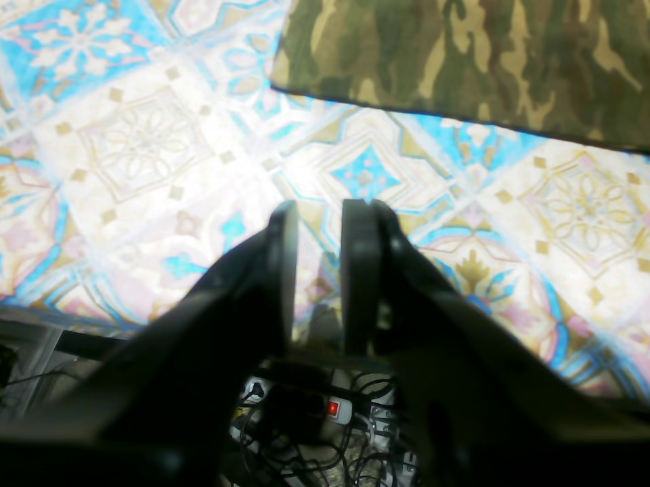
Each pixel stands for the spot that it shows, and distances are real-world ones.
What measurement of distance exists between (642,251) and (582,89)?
0.105 metres

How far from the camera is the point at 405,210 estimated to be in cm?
19.6

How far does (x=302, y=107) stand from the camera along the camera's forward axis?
218mm

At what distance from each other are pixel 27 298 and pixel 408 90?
0.760ft

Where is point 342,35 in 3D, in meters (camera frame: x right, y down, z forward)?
(0.012, -0.133, 0.236)

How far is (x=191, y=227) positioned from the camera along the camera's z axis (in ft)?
0.622

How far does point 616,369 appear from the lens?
0.170 metres

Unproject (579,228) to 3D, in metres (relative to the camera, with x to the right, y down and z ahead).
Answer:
(0.136, -0.008, 0.194)

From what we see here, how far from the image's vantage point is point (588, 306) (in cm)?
17.8

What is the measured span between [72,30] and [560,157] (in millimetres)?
310

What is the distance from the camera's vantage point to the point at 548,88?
22.4 centimetres

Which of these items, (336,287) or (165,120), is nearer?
(336,287)

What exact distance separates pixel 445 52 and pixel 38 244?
25.6 centimetres

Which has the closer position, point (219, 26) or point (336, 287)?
point (336, 287)

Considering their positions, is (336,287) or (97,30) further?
(97,30)

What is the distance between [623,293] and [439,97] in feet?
0.476

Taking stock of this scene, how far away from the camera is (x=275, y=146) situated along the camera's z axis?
20.8cm

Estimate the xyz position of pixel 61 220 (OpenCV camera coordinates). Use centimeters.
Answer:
(-13.4, -1.2, 19.0)

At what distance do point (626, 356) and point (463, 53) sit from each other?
0.639ft

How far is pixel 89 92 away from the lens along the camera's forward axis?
0.218 meters

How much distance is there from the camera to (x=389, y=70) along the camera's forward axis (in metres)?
0.227
